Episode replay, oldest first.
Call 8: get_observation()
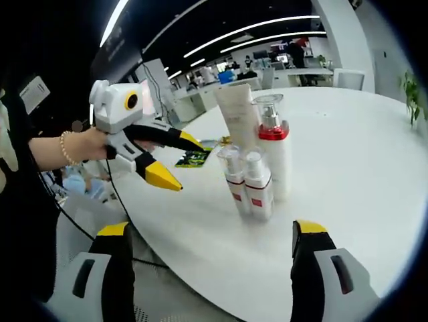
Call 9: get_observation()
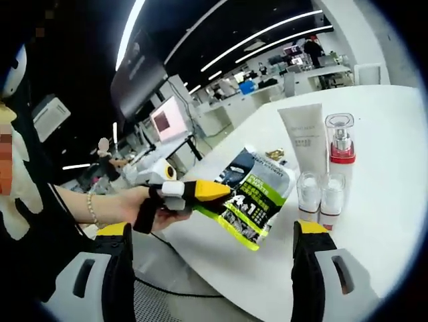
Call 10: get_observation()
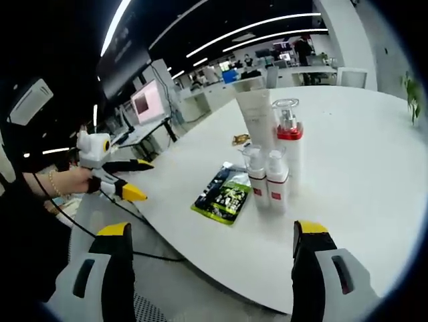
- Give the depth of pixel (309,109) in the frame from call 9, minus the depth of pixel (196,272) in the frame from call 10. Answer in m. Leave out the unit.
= -0.07
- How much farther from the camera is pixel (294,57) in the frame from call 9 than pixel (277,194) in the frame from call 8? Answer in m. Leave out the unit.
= 2.89
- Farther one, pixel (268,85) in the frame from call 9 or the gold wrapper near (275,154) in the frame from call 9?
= pixel (268,85) in the frame from call 9
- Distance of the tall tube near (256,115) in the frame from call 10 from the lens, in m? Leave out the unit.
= 0.20
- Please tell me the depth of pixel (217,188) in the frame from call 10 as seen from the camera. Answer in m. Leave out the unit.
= 0.33
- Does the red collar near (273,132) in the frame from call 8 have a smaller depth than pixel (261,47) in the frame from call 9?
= Yep
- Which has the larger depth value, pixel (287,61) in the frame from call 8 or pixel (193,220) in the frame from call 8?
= pixel (287,61) in the frame from call 8
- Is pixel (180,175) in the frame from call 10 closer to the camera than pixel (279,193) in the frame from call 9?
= Nope
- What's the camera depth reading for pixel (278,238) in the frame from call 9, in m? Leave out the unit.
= 0.20
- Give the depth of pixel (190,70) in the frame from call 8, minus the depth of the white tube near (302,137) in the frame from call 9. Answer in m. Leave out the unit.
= 4.49
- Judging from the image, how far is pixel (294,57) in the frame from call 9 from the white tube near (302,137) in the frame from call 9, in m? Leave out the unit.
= 5.18
